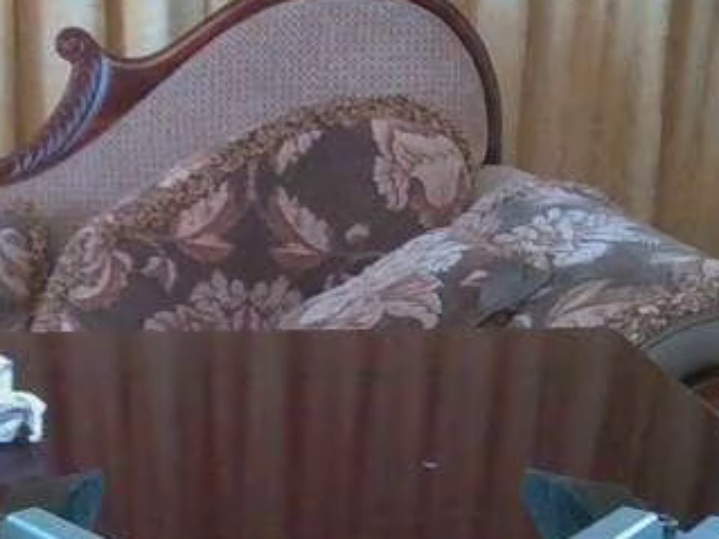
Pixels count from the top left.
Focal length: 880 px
Report the depth value at the surface at x=57, y=242.
Answer: I'd estimate 1.51 meters.
Could you work out the distance between the surface at x=156, y=461 and the surface at x=393, y=274?
Answer: That's roughly 0.88 meters.
Estimate the distance from the camera to the surface at x=354, y=474.
Answer: Estimated at 0.39 meters.
Would you say the surface at x=368, y=292 or the surface at x=156, y=461 is farther from the camera?
Answer: The surface at x=368, y=292 lies farther out.
